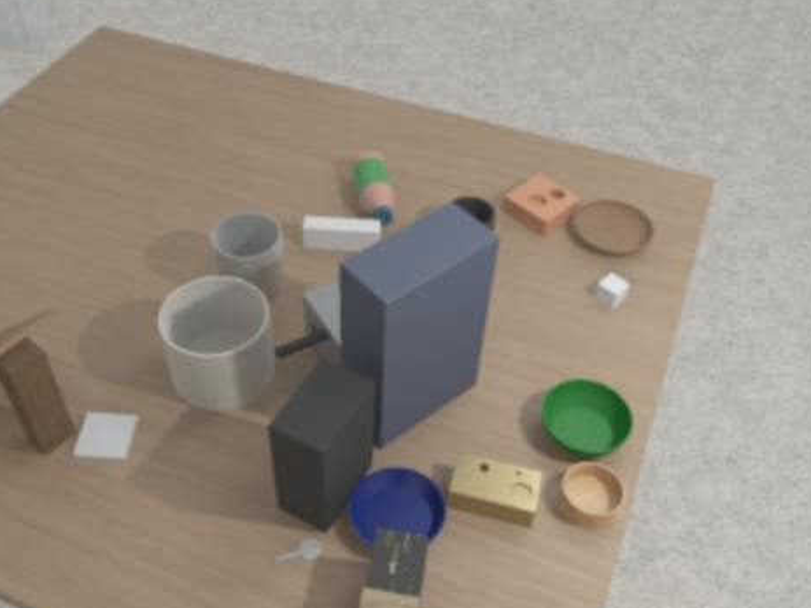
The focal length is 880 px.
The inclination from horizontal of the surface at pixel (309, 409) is 0°.
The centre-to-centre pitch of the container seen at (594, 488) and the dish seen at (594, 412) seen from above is 3.9 inches.
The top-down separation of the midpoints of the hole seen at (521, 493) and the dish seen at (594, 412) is 5.6 inches.
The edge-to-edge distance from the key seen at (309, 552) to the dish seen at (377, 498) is 1.7 inches.
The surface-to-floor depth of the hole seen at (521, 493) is 0.2 inches.
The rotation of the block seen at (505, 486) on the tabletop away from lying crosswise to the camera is 14°.
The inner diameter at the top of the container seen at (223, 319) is 5.0 inches.
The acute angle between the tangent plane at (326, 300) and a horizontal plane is 0°.
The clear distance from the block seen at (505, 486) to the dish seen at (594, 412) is 1.9 inches.
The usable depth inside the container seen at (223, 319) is 3.8 inches.
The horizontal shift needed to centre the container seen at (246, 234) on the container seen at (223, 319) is 6.0 inches.
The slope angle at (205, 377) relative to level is 90°.
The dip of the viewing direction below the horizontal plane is 46°.
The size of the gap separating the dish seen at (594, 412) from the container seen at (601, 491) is 0.4 inches.
